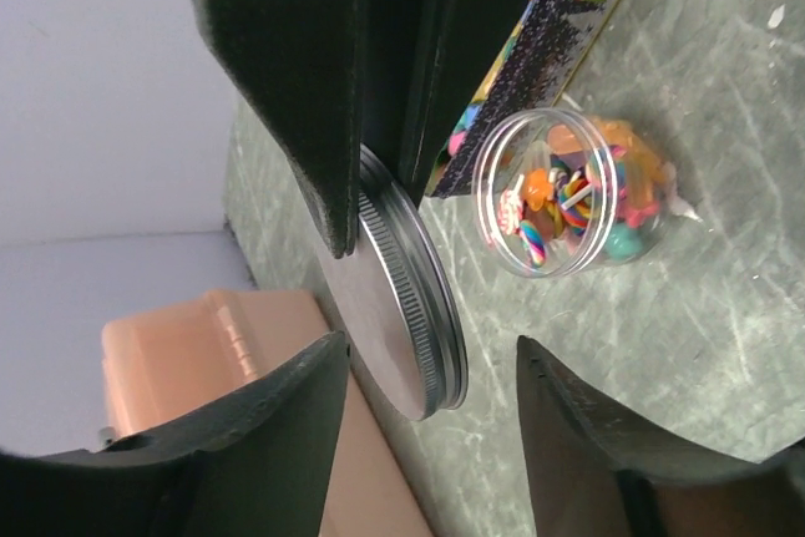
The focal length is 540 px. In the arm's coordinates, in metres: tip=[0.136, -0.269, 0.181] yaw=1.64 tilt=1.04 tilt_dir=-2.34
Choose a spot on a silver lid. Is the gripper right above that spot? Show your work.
Silver lid: pixel (386, 280)
Spot straight below the gripper: (431, 346)
Gap right in the picture ~ 0.010 m, ignoring height (the point only appears left of the landing spot because of the viewpoint)
Gap up in the picture ~ 0.022 m
Picture right, in the arm's axes = (cos(yaw), sin(yaw)) = (cos(1.64), sin(1.64)) = (-0.069, 0.998)
Picture up, in the arm's axes = (-sin(yaw), cos(yaw)) = (-0.998, -0.069)
Move = gap right * picture right + gap up * picture up = 0.010 * (-0.069, 0.998) + 0.022 * (-0.998, -0.069) = (-0.023, 0.008) m
New position = tip + move = (0.136, -0.269) + (-0.023, 0.008) = (0.113, -0.261) m
Distance to move = sqrt((-0.023)**2 + 0.008**2) = 0.024 m
Lined up (within 0.02 m)? 0.024 >= 0.02, so no
